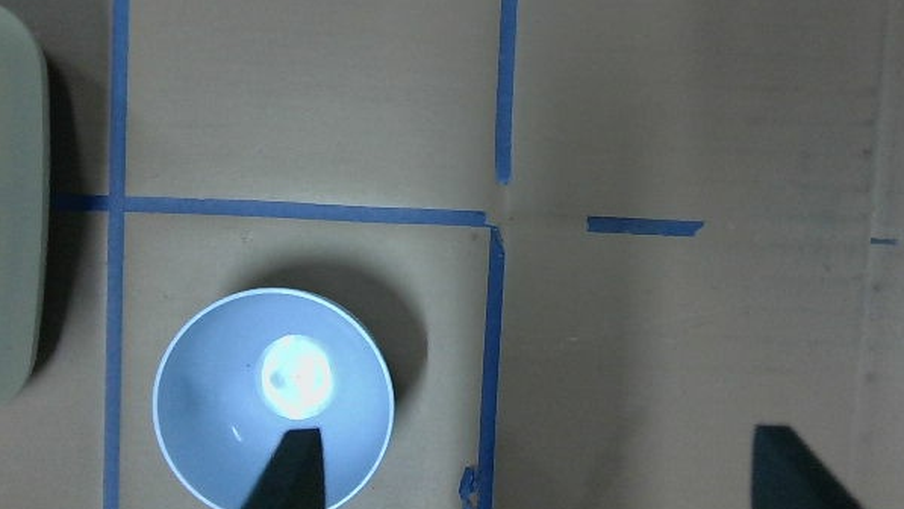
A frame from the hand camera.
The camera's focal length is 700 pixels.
How far ahead of the fingertips is the blue bowl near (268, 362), measured along the gripper's pointing direction? [inches] Roughly is fine. Digits only.
11
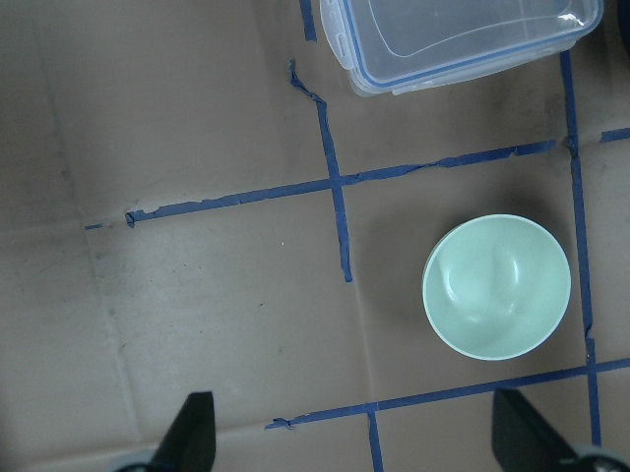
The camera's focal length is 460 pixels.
How far ahead of the fingertips is the green bowl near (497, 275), measured along the gripper's pointing direction? [inches] Roughly is fine. Digits only.
12
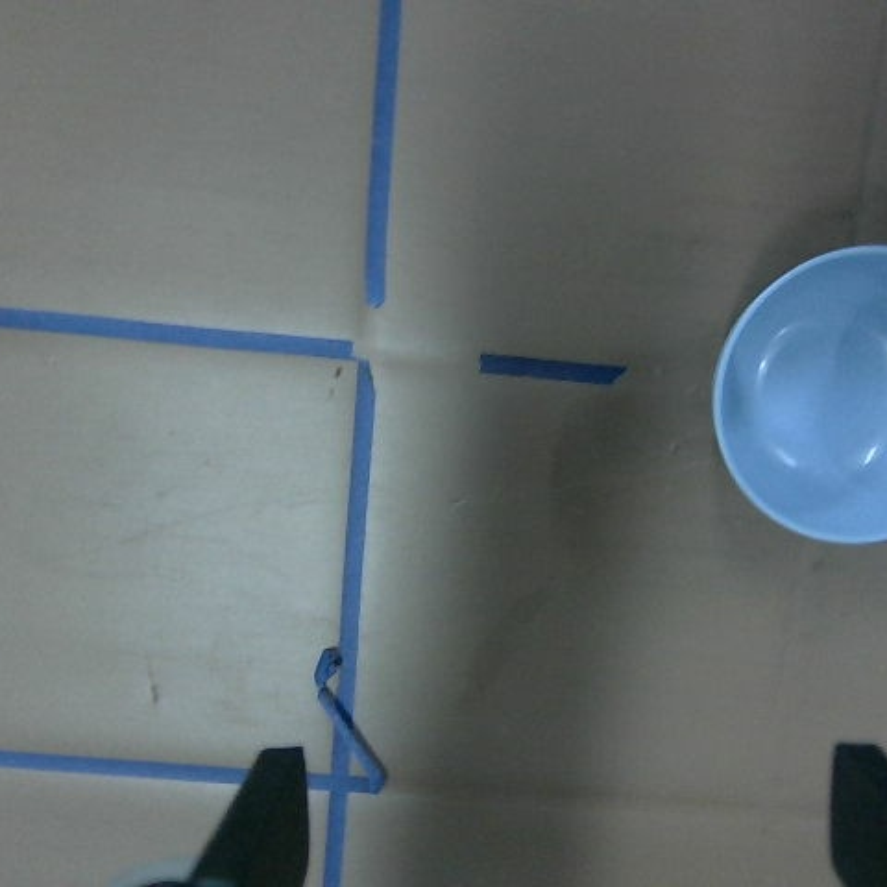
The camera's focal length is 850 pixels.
How far ahead of the fingertips is the blue bowl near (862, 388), measured along the gripper's pointing direction? [inches] Roughly is fine. Digits only.
11
